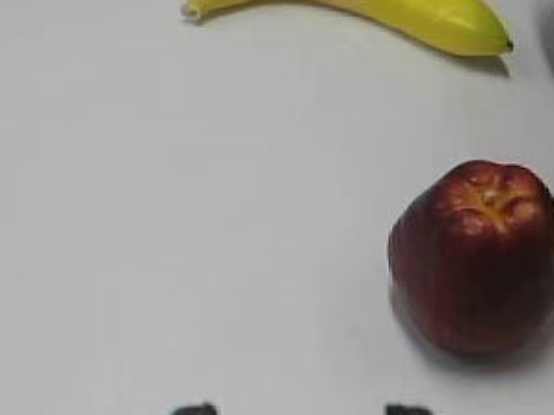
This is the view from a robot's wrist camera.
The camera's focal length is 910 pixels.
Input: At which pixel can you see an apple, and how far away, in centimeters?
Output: (476, 259), 33 cm
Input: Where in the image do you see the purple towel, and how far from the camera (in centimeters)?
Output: not in the image
